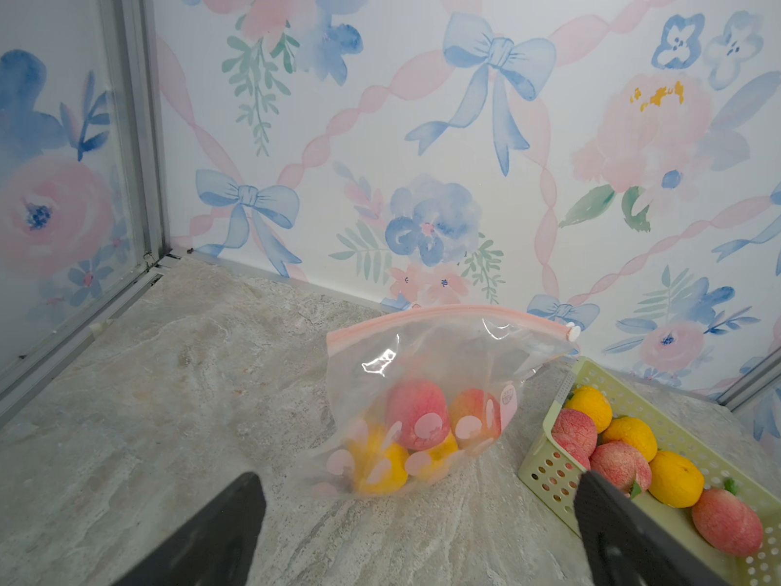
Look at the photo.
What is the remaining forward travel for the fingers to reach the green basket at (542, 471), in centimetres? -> 18.8 cm
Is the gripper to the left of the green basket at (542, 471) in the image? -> Yes
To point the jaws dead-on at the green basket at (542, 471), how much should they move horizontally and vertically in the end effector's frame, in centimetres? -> Right 13.8 cm; down 24.7 cm
